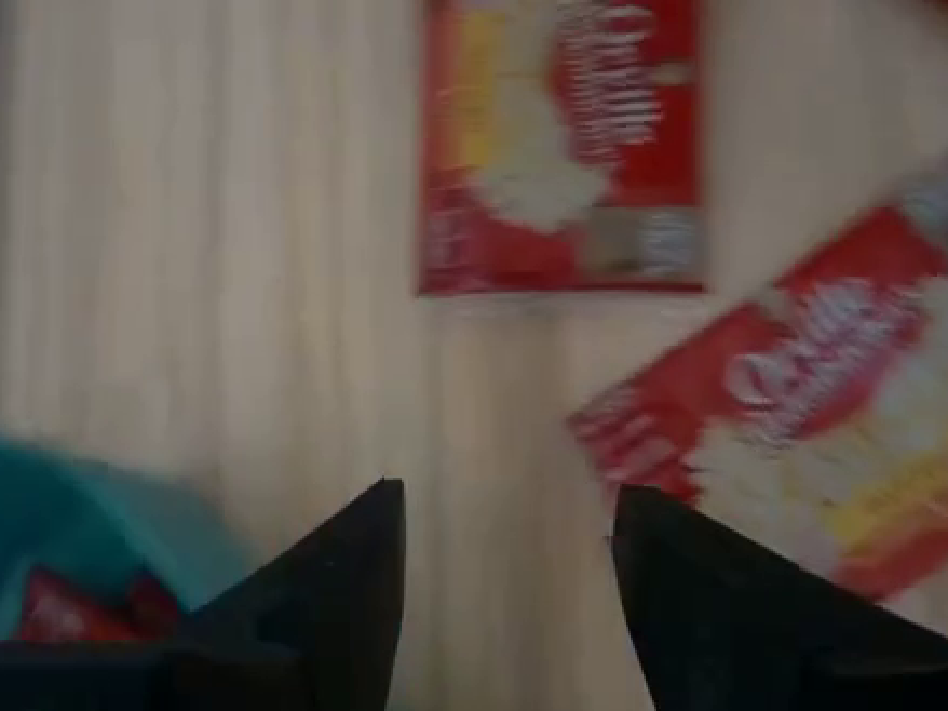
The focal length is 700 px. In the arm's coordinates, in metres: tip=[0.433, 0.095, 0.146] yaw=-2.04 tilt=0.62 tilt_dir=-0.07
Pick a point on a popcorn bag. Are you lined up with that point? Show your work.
Popcorn bag: pixel (912, 390)
Where the gripper would land if lowered vertically: (599, 533)
Error right in the image ≈ 0.103 m
Error up in the image ≈ 0.044 m
Image right, in the arm's axes = (cos(yaw), sin(yaw)) = (cos(-2.04), sin(-2.04)) = (-0.452, -0.892)
Image up, in the arm's axes = (-sin(yaw), cos(yaw)) = (0.892, -0.452)
Move = error right * image right + error up * image up = 0.103 * (-0.452, -0.892) + 0.044 * (0.892, -0.452) = (-0.007, -0.112) m
Target = tip + move = (0.433, 0.095) + (-0.007, -0.112) = (0.426, -0.017) m
Distance to move = sqrt((-0.007)^2 + (-0.112)^2) = 0.112 m
Lined up (within 0.02 m)? 0.112 >= 0.02, so no
